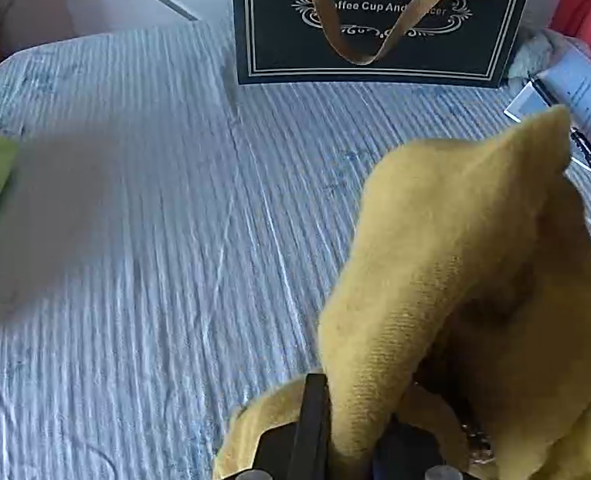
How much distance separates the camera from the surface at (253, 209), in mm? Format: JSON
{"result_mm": 372}
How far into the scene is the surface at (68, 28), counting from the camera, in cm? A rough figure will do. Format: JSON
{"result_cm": 71}
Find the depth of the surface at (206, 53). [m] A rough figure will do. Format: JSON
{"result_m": 0.51}
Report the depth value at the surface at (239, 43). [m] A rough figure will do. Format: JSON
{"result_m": 0.43}
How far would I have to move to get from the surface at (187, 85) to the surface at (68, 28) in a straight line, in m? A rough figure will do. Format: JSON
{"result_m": 0.43}
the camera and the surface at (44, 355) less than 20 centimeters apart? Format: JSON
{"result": false}
